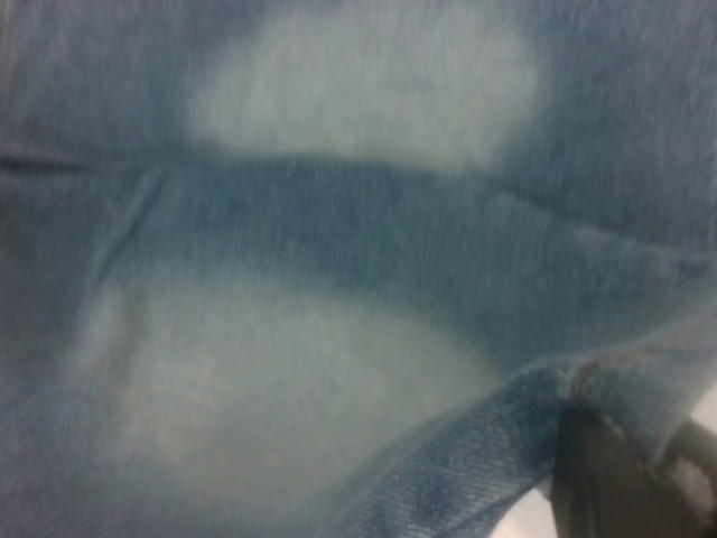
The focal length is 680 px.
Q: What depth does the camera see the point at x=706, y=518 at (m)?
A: approx. 0.105 m
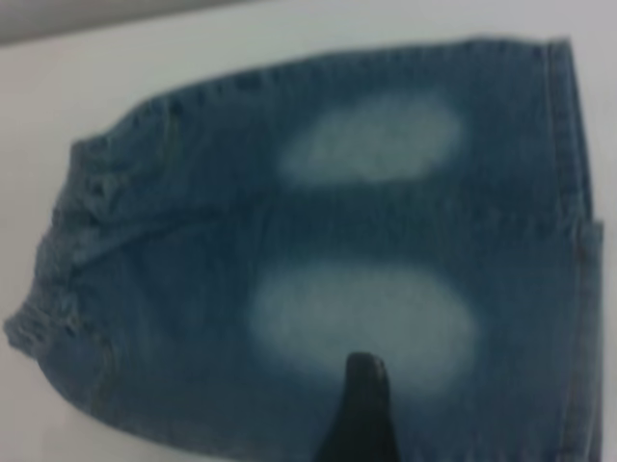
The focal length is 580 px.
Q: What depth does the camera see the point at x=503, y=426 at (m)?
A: approx. 0.405 m
